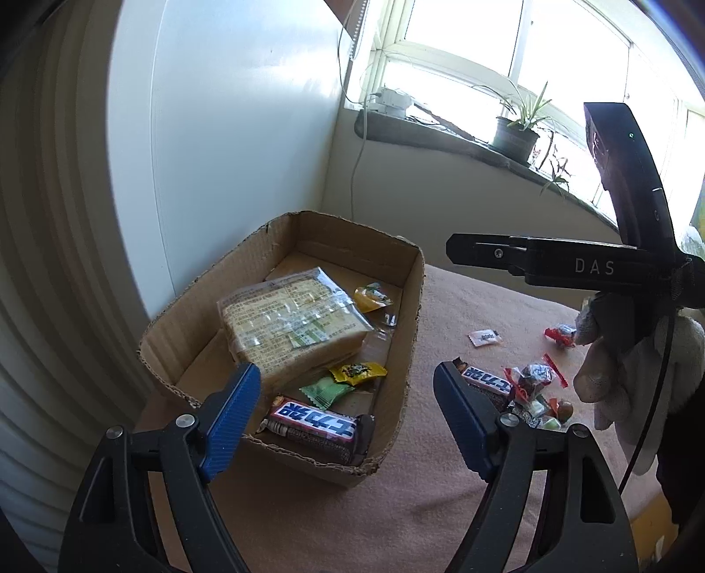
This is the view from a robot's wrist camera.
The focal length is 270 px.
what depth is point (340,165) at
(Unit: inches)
Point (340,165) sits about 26.6 inches away.
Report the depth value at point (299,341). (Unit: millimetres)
Close to 202 millimetres.
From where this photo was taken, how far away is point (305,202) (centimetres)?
Somewhere near 57.2 centimetres.
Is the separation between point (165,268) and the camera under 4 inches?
nope
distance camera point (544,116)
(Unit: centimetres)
Point (544,116) sits about 52.3 centimetres away.
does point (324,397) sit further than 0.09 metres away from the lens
yep
